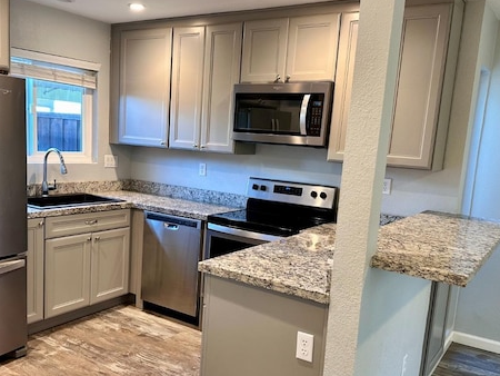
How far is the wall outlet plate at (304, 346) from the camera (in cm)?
188.3
